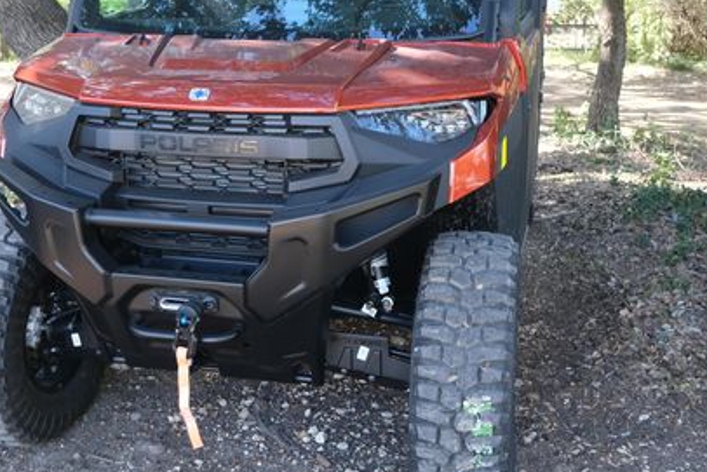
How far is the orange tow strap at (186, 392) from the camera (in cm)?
311.3
